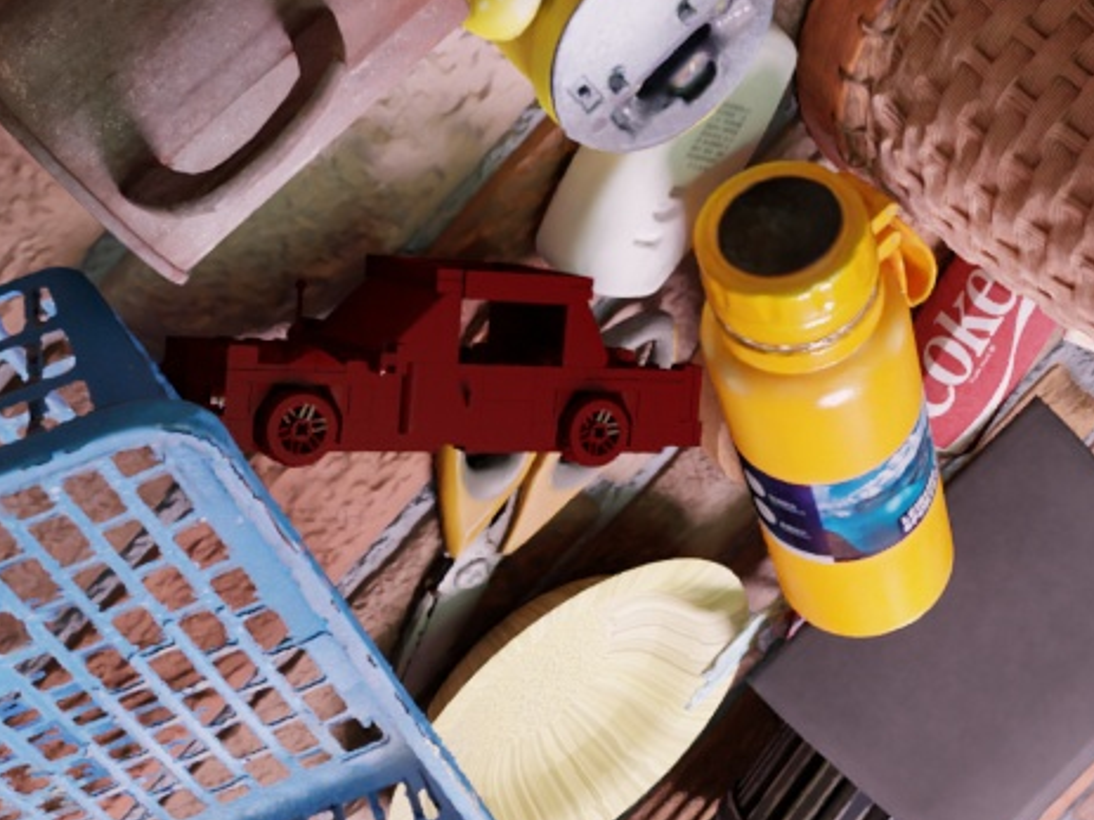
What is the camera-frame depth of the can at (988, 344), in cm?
94.2
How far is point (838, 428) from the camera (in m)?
0.79
